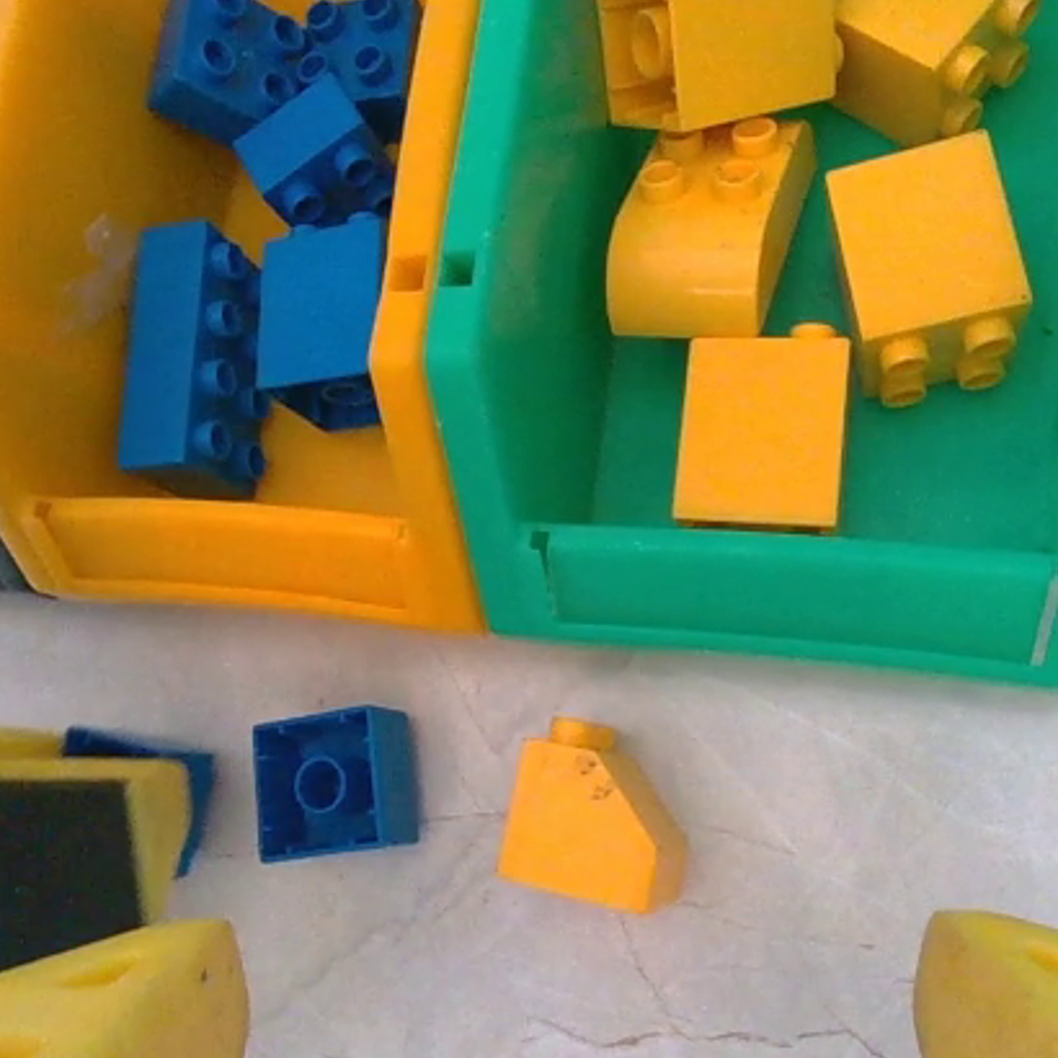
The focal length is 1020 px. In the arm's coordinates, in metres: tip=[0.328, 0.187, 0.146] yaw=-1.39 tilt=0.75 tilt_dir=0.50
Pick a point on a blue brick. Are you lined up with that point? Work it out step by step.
Blue brick: pixel (334, 770)
Spot straight below the gripper: (752, 895)
Offset right in the picture ≈ -0.094 m
Offset up in the picture ≈ 0.027 m
Picture right, in the arm's axes = (cos(yaw), sin(yaw)) = (cos(-1.39), sin(-1.39)) = (0.180, -0.984)
Picture up, in the arm's axes = (-sin(yaw), cos(yaw)) = (0.984, 0.180)
Move = offset right * picture right + offset up * picture up = -0.094 * (0.180, -0.984) + 0.027 * (0.984, 0.180) = (0.010, 0.097) m
New position = tip + move = (0.328, 0.187) + (0.010, 0.097) = (0.338, 0.284) m
Distance to move = sqrt(0.010^2 + 0.097^2) = 0.098 m
Lined up (within 0.02 m)? 0.098 >= 0.02, so no
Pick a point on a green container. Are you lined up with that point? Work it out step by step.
Green container: pixel (1012, 517)
Spot straight below the gripper: (752, 895)
Offset right in the picture ≈ 0.059 m
Offset up in the picture ≈ 0.077 m
Picture right, in the arm's axes = (cos(yaw), sin(yaw)) = (cos(-1.39), sin(-1.39)) = (0.180, -0.984)
Picture up, in the arm's axes = (-sin(yaw), cos(yaw)) = (0.984, 0.180)
Move = offset right * picture right + offset up * picture up = 0.059 * (0.180, -0.984) + 0.077 * (0.984, 0.180) = (0.086, -0.044) m
New position = tip + move = (0.328, 0.187) + (0.086, -0.044) = (0.414, 0.143) m
Distance to move = sqrt(0.086^2 + (-0.044)^2) = 0.097 m
Lined up (within 0.02 m)? 0.097 >= 0.02, so no
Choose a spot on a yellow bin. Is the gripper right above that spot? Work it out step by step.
Yellow bin: pixel (65, 163)
Spot straight below the gripper: (752, 895)
Offset right in the picture ≈ -0.142 m
Offset up in the picture ≈ 0.164 m
Picture right, in the arm's axes = (cos(yaw), sin(yaw)) = (cos(-1.39), sin(-1.39)) = (0.180, -0.984)
Picture up, in the arm's axes = (-sin(yaw), cos(yaw)) = (0.984, 0.180)
Move = offset right * picture right + offset up * picture up = -0.142 * (0.180, -0.984) + 0.164 * (0.984, 0.180) = (0.136, 0.169) m
New position = tip + move = (0.328, 0.187) + (0.136, 0.169) = (0.464, 0.356) m
Distance to move = sqrt(0.136^2 + 0.169^2) = 0.217 m
Lined up (within 0.02 m)? 0.217 >= 0.02, so no
